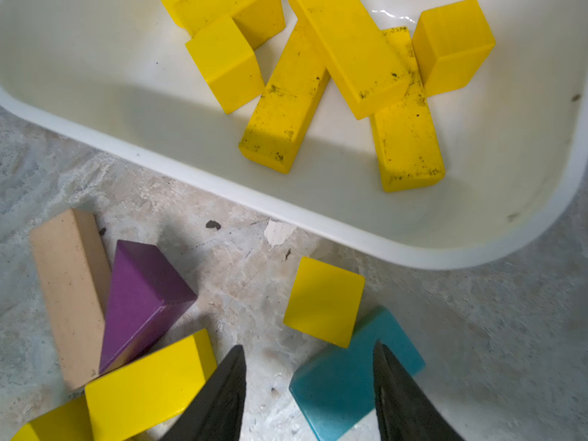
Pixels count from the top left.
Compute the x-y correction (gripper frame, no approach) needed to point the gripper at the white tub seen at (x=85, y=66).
In the tool frame, pointing the fingers straight at the white tub seen at (x=85, y=66) calls for a shift of 12.8cm to the left and 9.7cm up.
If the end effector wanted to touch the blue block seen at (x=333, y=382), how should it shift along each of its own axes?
The fingertips will meet the blue block seen at (x=333, y=382) after a gripper-frame move of 1.3cm to the right, 2.8cm down and 1.0cm forward.
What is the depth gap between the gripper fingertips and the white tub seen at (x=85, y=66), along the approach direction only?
Along the tool axis, the white tub seen at (x=85, y=66) sits beyond the tool tip by 10.1cm.
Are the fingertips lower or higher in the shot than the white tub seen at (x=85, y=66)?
In the shot, the fingertips appear lower than the white tub seen at (x=85, y=66).
